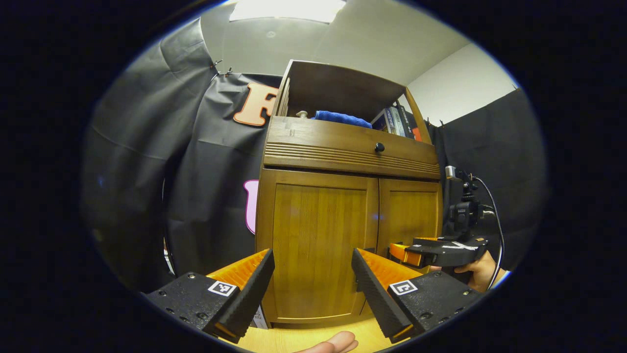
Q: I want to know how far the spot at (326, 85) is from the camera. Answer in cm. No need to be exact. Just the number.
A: 60
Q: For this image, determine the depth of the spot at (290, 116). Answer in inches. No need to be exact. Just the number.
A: 29
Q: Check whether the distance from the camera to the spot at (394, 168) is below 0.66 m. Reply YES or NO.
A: YES.
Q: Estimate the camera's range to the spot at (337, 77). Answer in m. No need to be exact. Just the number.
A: 0.55
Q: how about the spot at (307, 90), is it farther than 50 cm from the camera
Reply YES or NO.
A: YES.
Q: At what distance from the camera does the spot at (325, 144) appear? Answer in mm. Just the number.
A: 345
